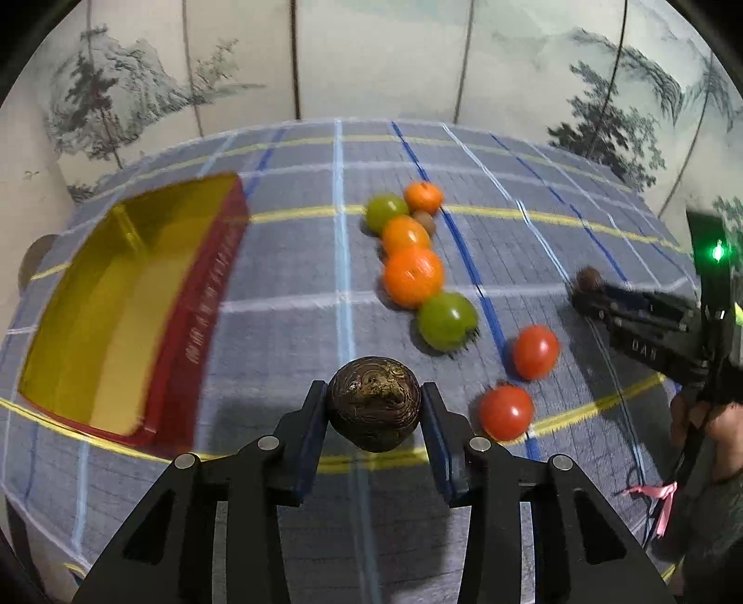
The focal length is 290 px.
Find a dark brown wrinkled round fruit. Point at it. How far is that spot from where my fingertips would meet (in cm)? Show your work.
Where the fingertips would meet: pixel (371, 388), depth ≈ 13.1 cm
Dark brown wrinkled round fruit: pixel (372, 393), depth ≈ 10.0 cm
Forward = object depth - fingertip depth = 10.0 - 13.1 = -3.1 cm
Right of the fingertips ≈ 0.1 cm
Down from the fingertips ≈ -0.6 cm
Distance = sqrt(forward^2 + right^2 + down^2) = sqrt((-3.1)^2 + 0.1^2 + (-0.6)^2) = 3.2 cm
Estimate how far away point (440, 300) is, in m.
0.160
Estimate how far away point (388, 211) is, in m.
0.218
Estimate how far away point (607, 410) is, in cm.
14.8
